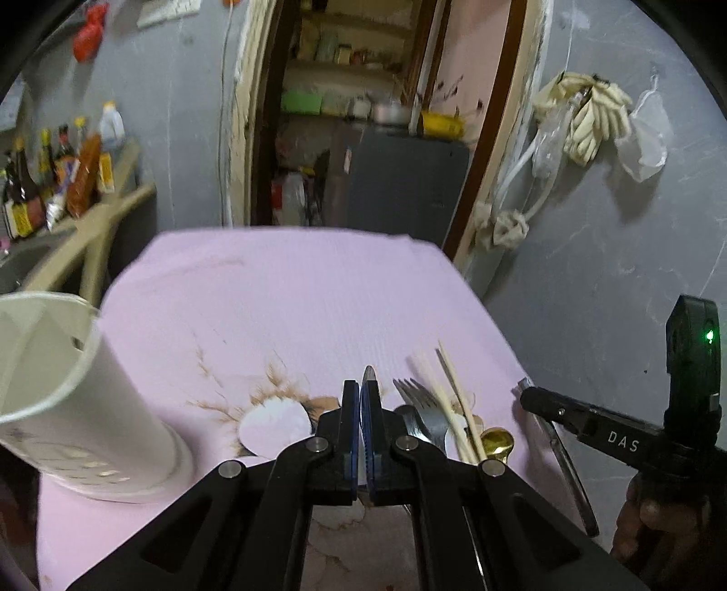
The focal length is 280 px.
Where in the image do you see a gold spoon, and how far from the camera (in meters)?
(498, 443), 0.188 meters

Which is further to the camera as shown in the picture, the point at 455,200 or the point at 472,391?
the point at 455,200

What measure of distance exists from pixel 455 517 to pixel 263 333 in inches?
8.84

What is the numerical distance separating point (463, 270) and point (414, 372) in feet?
2.460

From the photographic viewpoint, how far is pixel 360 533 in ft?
0.440

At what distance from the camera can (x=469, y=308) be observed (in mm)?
342

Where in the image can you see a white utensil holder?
[68, 400]

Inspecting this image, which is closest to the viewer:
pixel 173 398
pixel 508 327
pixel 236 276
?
pixel 173 398

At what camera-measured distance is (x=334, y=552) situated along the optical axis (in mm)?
122

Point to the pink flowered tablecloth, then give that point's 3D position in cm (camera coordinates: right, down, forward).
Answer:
(296, 296), at (-6.5, -2.2, 28.7)

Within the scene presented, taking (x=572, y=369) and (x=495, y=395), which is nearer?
(x=495, y=395)

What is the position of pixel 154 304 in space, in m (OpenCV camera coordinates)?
(-0.209, -0.013, 0.231)

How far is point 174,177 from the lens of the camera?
20.43 inches

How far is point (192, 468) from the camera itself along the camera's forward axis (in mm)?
146

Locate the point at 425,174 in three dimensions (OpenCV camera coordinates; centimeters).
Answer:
(27.2, -57.7, 101.1)

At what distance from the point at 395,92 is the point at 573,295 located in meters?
1.713

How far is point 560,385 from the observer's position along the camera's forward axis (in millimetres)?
597

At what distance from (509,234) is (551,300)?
22.2cm

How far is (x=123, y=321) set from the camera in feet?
0.679

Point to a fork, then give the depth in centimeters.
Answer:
(420, 405), 21.6 centimeters

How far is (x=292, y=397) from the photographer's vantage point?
20.2 centimetres
